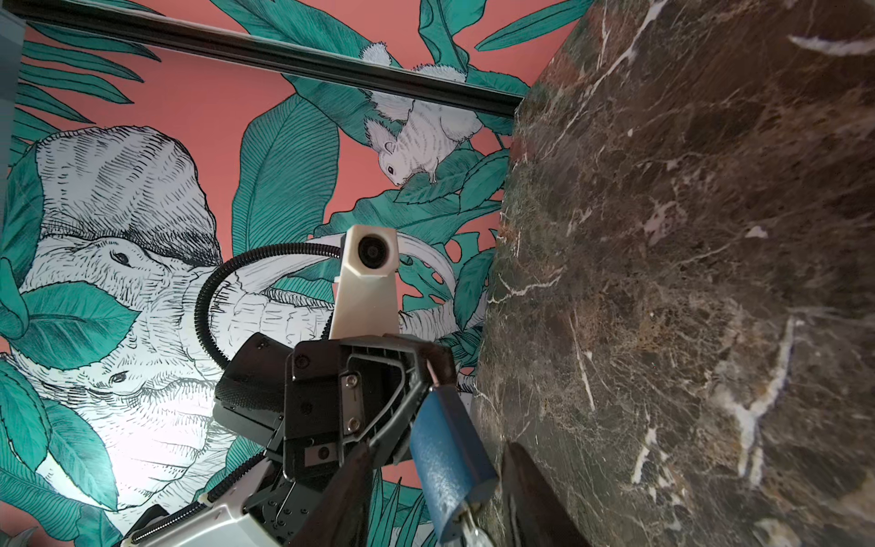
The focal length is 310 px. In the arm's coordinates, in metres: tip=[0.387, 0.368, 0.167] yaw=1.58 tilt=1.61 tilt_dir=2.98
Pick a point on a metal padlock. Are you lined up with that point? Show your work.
Metal padlock: pixel (450, 464)
Spot straight below the gripper: (458, 464)
Error right in the image ≈ -0.003 m
Error up in the image ≈ 0.002 m
Image right, in the arm's axes = (cos(yaw), sin(yaw)) = (cos(1.58), sin(1.58)) = (-0.009, 1.000)
Image up, in the arm's axes = (-sin(yaw), cos(yaw)) = (-1.000, -0.009)
Move = error right × image right + error up × image up = -0.003 × (-0.009, 1.000) + 0.002 × (-1.000, -0.009) = (-0.002, -0.003) m
Goal = tip + move = (0.387, 0.368) + (-0.002, -0.003) = (0.385, 0.365) m
Length of the move = √((-0.002)² + (-0.003)²) = 0.004 m
Lined up (within 0.02 m)? 0.004 < 0.02, so yes
